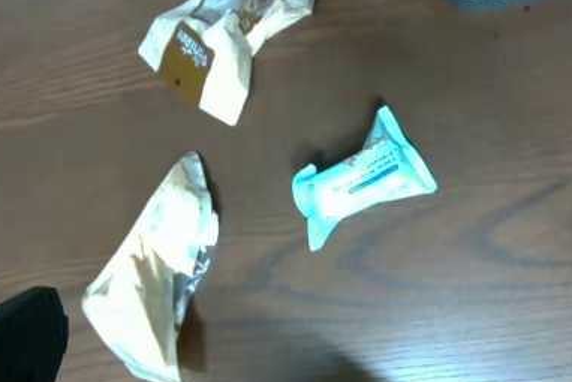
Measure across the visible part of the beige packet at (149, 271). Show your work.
Physical size ~ 17.7 cm
Edges: (131, 371), (167, 175)
Apparent size = sqrt((167 - 131)**2 + (371 - 175)**2) = 199 px
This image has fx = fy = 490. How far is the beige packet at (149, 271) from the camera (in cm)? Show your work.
Depth = focal length * physical size / apparent size = 490 * 17.7 / 199 = 43.6 cm
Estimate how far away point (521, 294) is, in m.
0.41
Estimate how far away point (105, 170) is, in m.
0.52
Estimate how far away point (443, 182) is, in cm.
44.3
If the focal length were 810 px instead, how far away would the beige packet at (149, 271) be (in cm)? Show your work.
Depth = focal length * physical size / apparent size = 810 * 17.7 / 199 = 72.0 cm
